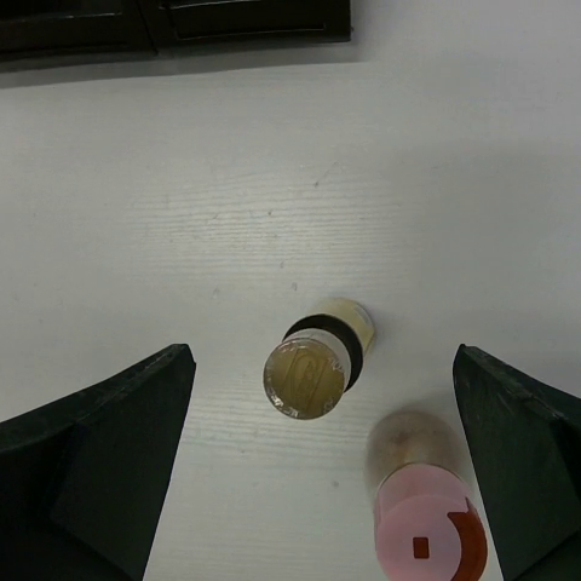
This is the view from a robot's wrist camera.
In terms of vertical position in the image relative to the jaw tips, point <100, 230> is further up.
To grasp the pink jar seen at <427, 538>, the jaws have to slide right.
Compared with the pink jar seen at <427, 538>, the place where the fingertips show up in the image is higher.
